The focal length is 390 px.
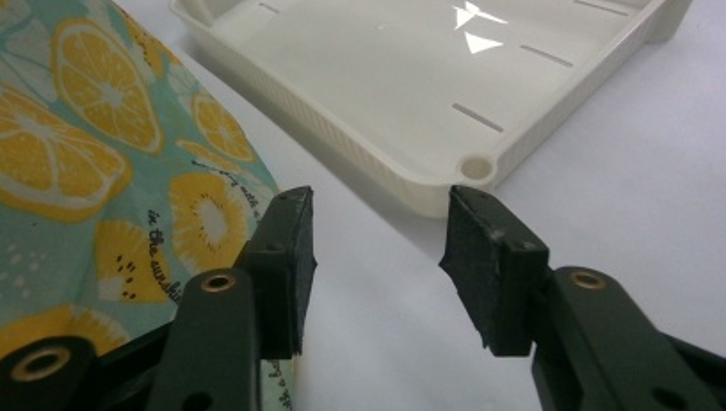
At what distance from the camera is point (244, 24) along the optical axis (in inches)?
13.61

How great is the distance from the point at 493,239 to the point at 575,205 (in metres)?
0.130

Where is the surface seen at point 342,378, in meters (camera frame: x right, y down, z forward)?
(-0.009, 0.075, 0.167)

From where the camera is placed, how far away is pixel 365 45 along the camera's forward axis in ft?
0.938

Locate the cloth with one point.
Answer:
(116, 171)

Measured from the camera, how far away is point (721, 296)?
151 mm

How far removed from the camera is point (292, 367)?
6.62 inches

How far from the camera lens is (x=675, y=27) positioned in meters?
0.216

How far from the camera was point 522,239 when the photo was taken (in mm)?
76

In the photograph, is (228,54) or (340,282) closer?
(340,282)

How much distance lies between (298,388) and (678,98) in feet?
0.783

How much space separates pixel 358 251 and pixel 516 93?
132 mm

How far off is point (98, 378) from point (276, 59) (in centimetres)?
28.6

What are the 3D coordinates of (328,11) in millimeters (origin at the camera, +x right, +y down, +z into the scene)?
(-29, -163, 323)

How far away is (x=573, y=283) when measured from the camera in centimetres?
7.0

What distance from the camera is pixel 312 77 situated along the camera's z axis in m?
0.282

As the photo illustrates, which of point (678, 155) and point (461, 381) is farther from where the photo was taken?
point (678, 155)

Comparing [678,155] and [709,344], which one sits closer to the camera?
[709,344]
